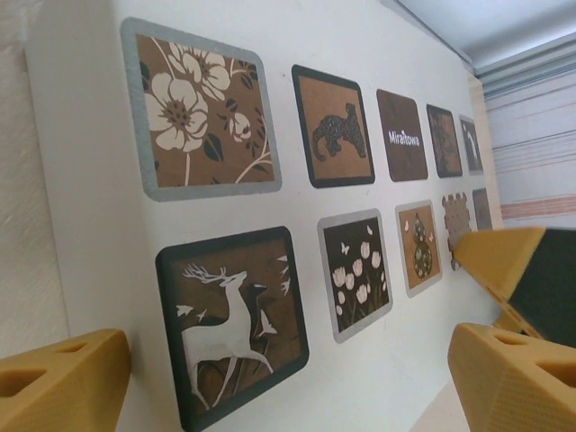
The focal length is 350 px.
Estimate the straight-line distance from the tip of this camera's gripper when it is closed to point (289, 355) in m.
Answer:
0.010

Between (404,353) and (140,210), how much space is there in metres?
0.117

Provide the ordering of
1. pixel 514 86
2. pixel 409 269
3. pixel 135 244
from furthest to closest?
pixel 514 86
pixel 409 269
pixel 135 244

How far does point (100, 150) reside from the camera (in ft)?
0.303

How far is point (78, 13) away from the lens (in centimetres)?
9.3

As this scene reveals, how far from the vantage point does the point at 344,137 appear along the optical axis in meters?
0.130

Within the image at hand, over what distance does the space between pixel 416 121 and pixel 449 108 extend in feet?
0.155

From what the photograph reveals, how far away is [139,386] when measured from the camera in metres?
0.090

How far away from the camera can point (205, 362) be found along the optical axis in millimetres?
84

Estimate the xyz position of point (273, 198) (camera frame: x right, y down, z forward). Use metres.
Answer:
(-0.003, -0.005, 0.104)

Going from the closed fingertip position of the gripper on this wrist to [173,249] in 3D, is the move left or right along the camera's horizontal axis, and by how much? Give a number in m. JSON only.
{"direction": "left", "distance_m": 0.027}

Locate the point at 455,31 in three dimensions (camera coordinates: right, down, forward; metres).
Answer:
(0.289, -0.307, 0.584)

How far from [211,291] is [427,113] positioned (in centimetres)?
14.9

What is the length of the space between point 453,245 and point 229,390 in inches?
5.62

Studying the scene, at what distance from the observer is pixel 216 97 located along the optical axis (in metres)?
0.095

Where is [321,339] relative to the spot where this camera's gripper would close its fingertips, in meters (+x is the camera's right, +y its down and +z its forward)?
(0.011, 0.006, 0.017)

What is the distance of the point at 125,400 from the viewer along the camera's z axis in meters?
0.097

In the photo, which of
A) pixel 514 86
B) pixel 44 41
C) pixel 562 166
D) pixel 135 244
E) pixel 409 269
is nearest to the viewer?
pixel 135 244

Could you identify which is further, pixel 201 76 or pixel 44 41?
pixel 44 41

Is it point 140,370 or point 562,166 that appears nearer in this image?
point 140,370

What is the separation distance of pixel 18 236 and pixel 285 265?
95mm

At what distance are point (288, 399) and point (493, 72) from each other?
2.405ft

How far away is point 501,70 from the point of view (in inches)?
24.85

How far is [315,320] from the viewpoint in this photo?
110 millimetres

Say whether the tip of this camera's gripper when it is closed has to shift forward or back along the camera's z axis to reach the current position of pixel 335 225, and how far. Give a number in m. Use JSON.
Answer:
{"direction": "forward", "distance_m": 0.028}

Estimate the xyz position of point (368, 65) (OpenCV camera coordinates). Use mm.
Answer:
(36, -63, 148)

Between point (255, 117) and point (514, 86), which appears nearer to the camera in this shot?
point (255, 117)
